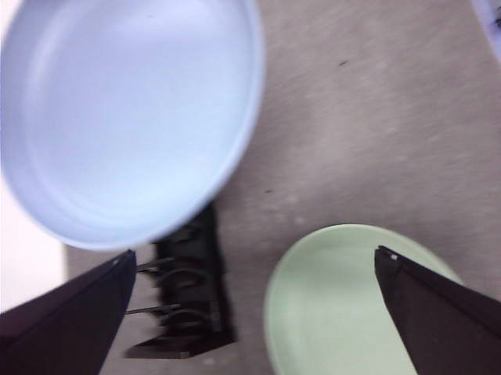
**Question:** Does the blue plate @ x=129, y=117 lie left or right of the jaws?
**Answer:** It's left for the blue plate @ x=129, y=117.

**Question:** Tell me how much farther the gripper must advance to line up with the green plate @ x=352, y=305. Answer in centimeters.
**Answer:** The green plate @ x=352, y=305: 16.7 centimeters.

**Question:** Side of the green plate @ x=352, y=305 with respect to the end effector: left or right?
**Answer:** Right, judging by the image.

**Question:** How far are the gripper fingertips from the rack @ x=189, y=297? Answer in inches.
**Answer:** I estimate 13.8 inches.

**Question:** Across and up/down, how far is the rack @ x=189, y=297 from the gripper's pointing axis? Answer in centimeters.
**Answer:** It's 8.6 centimeters left and 21.8 centimeters down in the gripper's frame.

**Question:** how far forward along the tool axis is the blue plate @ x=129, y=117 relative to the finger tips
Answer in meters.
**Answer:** 0.149 meters from the fingertips.

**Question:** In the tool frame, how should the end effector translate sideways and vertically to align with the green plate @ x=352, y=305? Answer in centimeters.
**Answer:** Shift 9.3 centimeters right and 15.5 centimeters down.

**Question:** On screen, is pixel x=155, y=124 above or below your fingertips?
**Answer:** In the photo, pixel x=155, y=124 is above the fingertips.

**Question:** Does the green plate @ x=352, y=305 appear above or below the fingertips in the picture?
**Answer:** The green plate @ x=352, y=305 appears below the fingertips in the picture.

